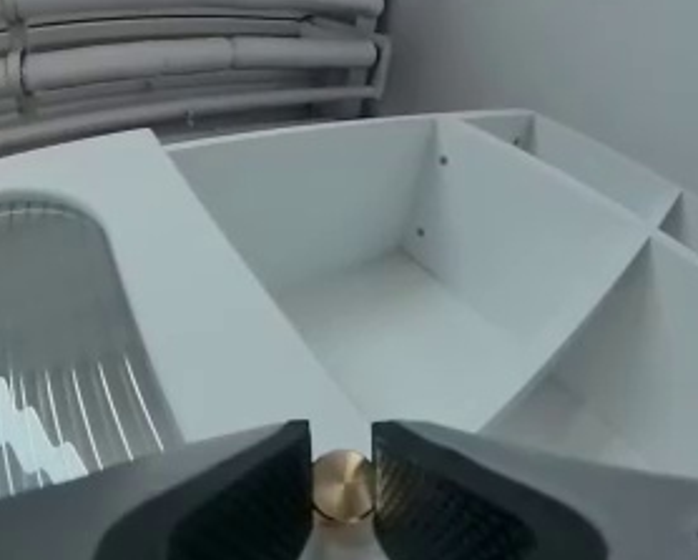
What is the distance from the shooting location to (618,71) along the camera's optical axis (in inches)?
29.09

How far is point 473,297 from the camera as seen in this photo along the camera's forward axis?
577 millimetres

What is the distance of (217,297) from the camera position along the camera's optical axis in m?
0.17

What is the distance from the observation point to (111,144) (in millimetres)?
263

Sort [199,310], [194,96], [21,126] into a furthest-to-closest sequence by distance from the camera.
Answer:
[194,96]
[21,126]
[199,310]

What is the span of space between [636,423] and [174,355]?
21.35 inches

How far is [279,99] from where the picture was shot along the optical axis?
1.01m

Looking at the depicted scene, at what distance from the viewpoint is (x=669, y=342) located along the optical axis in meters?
0.36

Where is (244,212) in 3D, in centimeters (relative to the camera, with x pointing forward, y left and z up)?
(40.4, 11.5, 7.4)

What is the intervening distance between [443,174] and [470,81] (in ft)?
2.46

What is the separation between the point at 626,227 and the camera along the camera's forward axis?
1.200 ft

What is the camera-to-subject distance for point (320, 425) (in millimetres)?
139

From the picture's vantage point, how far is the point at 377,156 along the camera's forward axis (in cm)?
48.7

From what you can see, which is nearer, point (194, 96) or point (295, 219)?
point (295, 219)

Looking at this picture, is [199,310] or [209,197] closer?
[199,310]

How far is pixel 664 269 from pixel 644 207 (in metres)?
0.30

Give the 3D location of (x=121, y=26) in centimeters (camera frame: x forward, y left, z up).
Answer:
(89.8, 69.6, 76.3)

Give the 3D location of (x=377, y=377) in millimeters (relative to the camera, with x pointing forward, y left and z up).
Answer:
(466, -36, -123)

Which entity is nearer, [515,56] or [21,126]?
[21,126]

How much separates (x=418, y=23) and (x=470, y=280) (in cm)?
104.9

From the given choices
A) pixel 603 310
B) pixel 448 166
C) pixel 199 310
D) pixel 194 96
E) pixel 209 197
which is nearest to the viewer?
pixel 199 310

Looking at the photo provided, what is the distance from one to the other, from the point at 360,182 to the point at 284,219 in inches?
4.71

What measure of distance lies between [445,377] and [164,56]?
87.0cm
